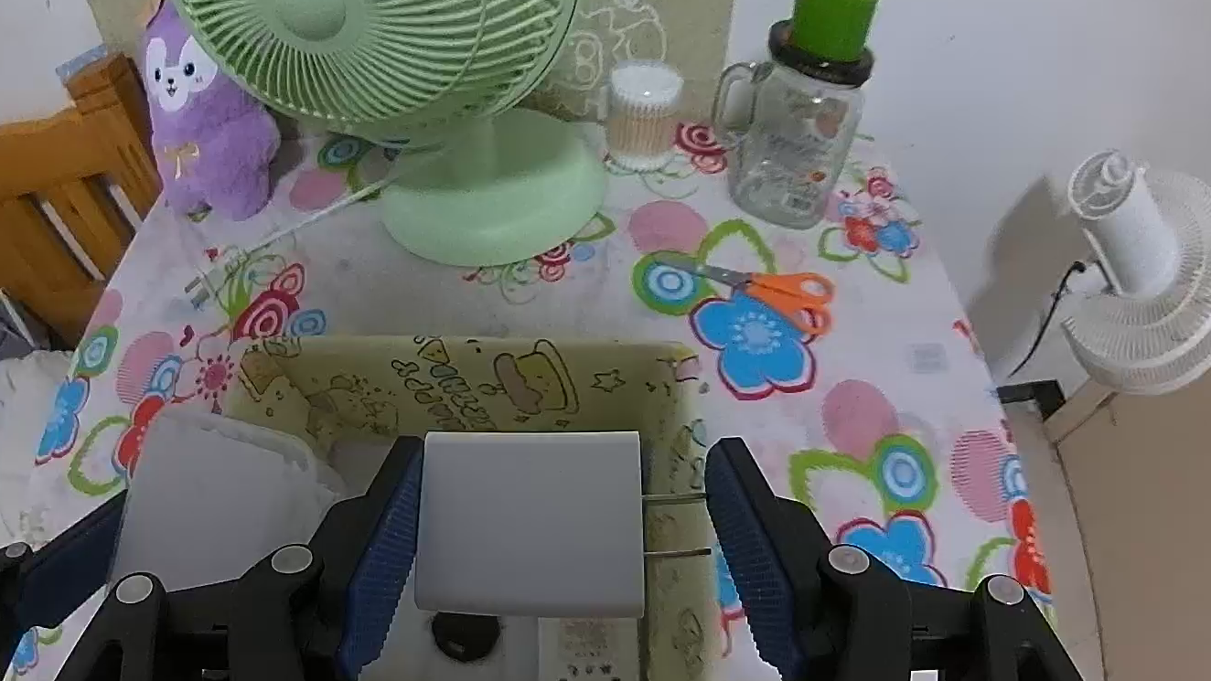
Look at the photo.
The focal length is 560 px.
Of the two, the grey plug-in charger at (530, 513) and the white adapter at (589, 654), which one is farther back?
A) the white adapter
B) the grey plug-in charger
A

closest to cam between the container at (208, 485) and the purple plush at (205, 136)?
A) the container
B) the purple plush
A

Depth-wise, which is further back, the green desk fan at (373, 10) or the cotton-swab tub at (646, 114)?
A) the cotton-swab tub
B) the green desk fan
A

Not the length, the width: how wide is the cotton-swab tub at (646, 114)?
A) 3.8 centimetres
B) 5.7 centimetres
B

